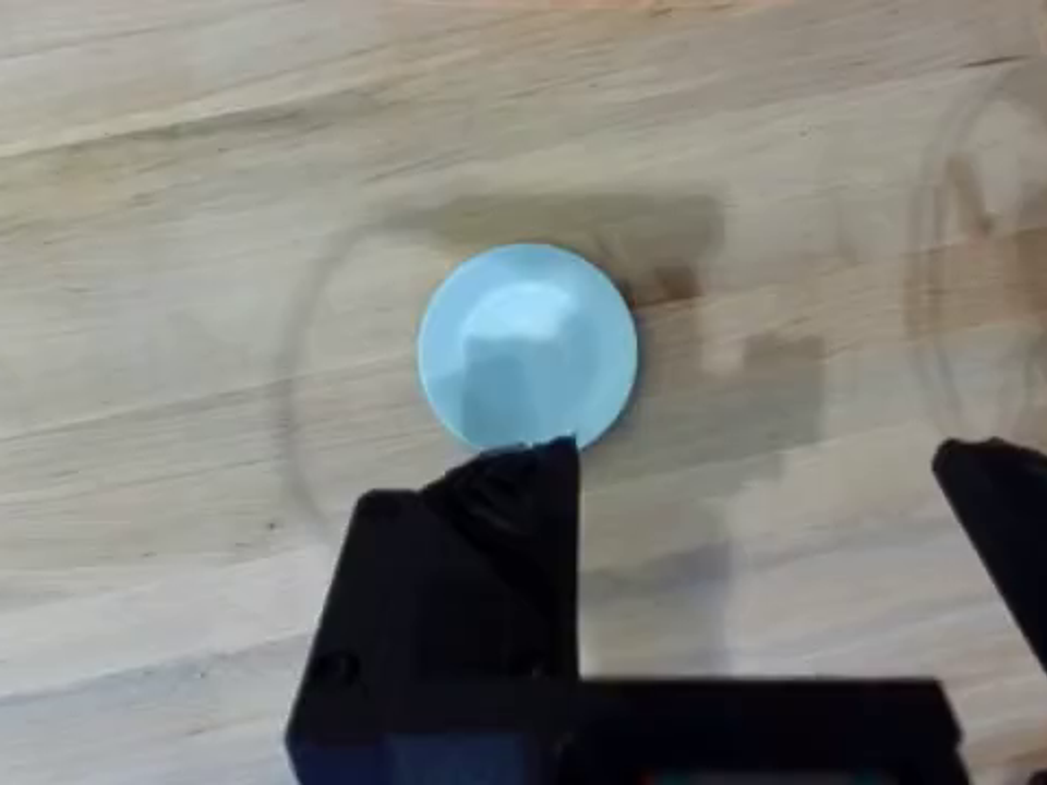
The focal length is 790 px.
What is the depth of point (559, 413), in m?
0.426
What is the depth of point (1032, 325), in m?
0.439
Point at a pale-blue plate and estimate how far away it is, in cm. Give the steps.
Location: (531, 347)
Endpoints: (417, 347), (638, 347)
Size in pixels = 638 − 417 = 221 px
Physical size ≈ 11.6 cm
Distance = focal length × physical size / size in pixels = 790 × 11.6 / 221 = 41.5 cm
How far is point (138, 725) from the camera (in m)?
0.440
